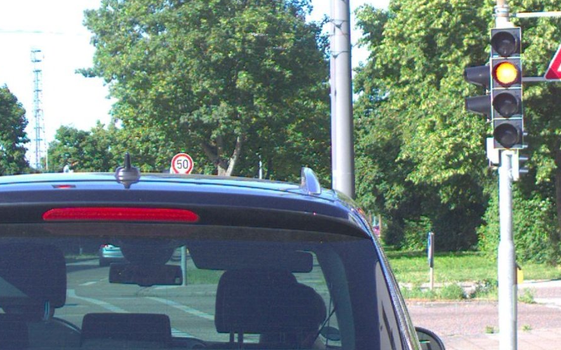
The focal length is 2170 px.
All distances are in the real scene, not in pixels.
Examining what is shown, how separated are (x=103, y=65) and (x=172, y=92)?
379cm

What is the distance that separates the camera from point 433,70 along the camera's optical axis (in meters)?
51.8

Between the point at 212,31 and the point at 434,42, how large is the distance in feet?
51.9

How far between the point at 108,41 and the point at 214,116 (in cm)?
493

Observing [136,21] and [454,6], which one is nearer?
[454,6]

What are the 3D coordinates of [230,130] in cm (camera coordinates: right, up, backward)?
(-159, 140, -6976)

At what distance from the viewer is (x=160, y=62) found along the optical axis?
67.7 meters

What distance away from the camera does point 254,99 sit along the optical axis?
224 feet

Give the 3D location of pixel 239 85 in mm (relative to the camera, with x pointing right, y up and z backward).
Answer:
(-1258, 2744, -67200)

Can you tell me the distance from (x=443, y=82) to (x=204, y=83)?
18787 millimetres

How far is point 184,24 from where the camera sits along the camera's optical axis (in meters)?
67.1

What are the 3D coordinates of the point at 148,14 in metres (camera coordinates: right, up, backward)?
(-4.12, 4.99, -68.25)

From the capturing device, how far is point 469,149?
4903cm

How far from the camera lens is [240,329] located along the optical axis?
482cm

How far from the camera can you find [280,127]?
229ft

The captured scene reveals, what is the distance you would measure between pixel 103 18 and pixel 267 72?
660 centimetres

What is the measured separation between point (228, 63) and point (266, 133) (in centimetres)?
277

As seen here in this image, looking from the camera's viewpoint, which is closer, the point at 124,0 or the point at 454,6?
the point at 454,6

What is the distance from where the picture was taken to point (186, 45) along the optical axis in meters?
67.8

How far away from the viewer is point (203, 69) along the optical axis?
225ft
